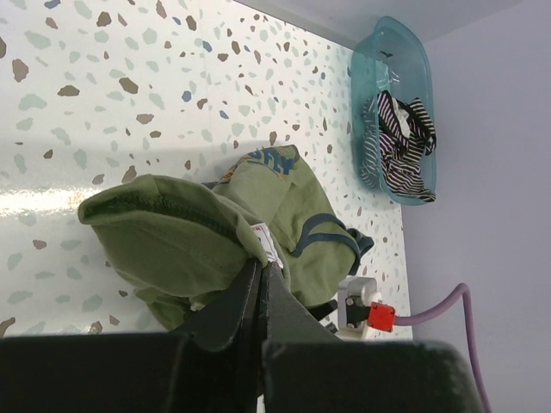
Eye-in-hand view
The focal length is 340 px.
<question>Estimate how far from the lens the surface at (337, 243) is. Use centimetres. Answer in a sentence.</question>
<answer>The surface at (337, 243) is at a depth of 57.8 cm.</answer>
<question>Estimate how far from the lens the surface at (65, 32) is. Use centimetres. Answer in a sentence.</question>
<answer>The surface at (65, 32) is at a depth of 33.1 cm.</answer>
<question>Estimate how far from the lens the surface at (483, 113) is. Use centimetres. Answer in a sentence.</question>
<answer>The surface at (483, 113) is at a depth of 70.4 cm.</answer>
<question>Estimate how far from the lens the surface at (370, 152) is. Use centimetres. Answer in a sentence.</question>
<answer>The surface at (370, 152) is at a depth of 63.7 cm.</answer>
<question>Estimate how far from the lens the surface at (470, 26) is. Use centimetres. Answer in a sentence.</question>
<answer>The surface at (470, 26) is at a depth of 70.7 cm.</answer>
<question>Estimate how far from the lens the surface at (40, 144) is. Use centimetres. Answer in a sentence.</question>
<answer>The surface at (40, 144) is at a depth of 31.2 cm.</answer>
